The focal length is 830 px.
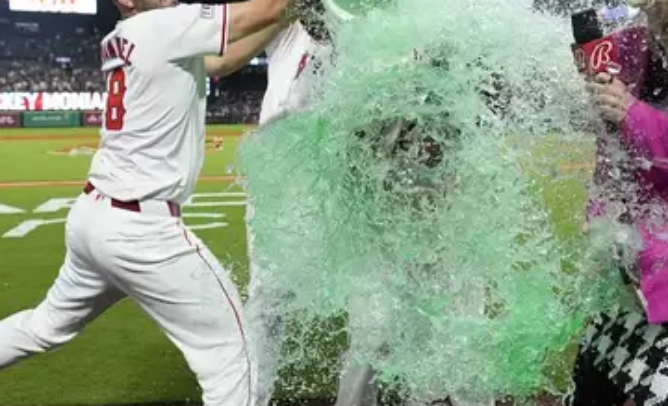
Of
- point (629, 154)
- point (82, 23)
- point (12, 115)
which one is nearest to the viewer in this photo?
point (629, 154)

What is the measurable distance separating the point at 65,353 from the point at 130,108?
2719 millimetres

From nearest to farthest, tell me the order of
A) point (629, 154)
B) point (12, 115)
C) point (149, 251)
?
point (629, 154) → point (149, 251) → point (12, 115)

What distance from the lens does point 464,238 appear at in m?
2.05

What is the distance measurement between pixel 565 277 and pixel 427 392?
48cm

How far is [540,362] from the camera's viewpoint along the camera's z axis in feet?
7.02

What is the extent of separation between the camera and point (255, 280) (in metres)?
3.36

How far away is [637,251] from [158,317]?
1702mm

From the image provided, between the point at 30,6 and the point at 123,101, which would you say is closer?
the point at 123,101

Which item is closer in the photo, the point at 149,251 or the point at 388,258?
the point at 388,258

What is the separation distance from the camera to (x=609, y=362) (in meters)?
2.29

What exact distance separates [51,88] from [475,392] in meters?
48.9

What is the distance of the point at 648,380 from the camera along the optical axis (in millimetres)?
2057

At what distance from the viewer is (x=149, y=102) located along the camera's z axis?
2.96 metres

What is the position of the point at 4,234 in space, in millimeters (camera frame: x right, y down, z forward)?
(-3620, 345, 9466)

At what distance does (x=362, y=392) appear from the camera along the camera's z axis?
2.86 metres

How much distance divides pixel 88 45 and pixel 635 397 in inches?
2412

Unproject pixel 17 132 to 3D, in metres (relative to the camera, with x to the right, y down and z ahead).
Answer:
(-13.66, -3.07, 37.07)

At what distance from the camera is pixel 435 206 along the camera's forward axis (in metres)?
2.06

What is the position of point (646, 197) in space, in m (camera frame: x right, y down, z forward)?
(0.79, -0.01, 2.07)

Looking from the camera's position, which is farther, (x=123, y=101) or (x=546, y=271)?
(x=123, y=101)

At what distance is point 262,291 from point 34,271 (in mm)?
4840

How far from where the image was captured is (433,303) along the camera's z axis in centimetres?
211
